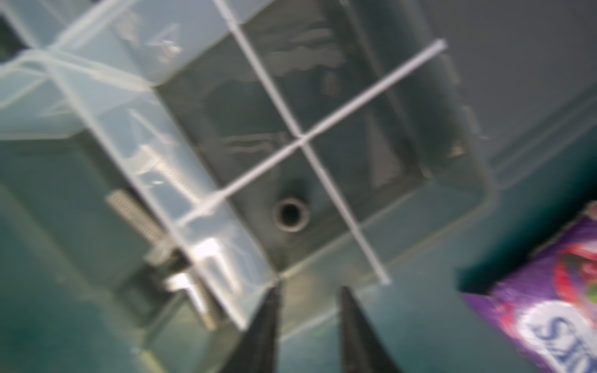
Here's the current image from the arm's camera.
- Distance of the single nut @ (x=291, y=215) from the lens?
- 138 mm
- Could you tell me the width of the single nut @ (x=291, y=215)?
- 20 mm
